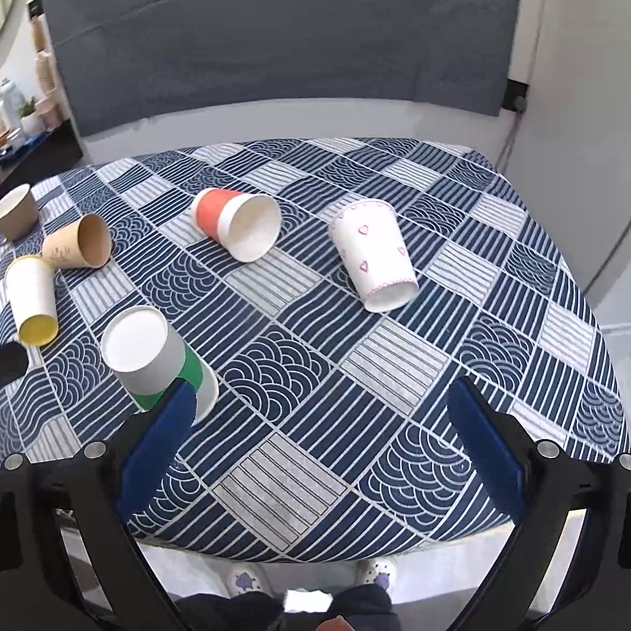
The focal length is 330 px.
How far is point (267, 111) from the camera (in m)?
0.712
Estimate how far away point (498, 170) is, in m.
0.810
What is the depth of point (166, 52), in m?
0.559
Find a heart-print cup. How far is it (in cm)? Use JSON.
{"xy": [375, 259], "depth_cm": 28.3}
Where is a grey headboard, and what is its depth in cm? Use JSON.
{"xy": [286, 36], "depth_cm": 55.9}
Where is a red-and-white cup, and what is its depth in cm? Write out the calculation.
Location: (238, 224)
Edge pixels: (217, 243), (255, 194)
Size in the image = √((255 − 217)² + (243 − 194)²) = 62 px
Physical size ≈ 6.2 cm
Depth = focal length × physical size ÷ size in the image = 330 × 6.2 ÷ 62 = 33.0 cm
